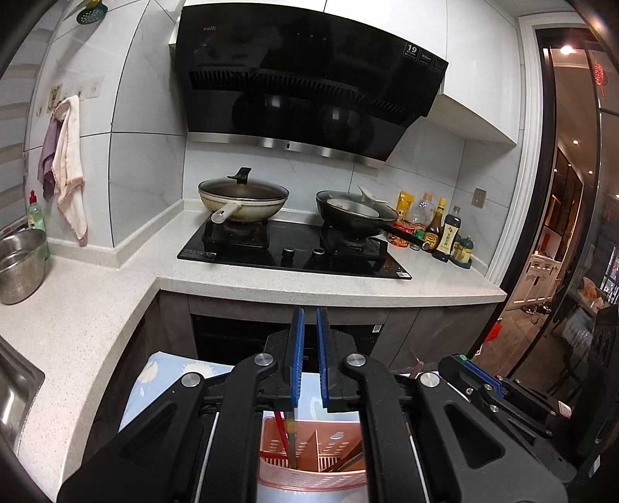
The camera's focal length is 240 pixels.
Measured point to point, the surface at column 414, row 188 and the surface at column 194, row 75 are 114 centimetres apart.
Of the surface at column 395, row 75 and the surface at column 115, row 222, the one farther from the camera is the surface at column 395, row 75.
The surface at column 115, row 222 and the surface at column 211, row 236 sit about 33 centimetres from each other.
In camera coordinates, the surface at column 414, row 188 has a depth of 115 centimetres.
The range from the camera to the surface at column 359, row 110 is 79 centimetres.
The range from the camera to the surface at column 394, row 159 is 107 centimetres.
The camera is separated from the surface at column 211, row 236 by 74 centimetres.
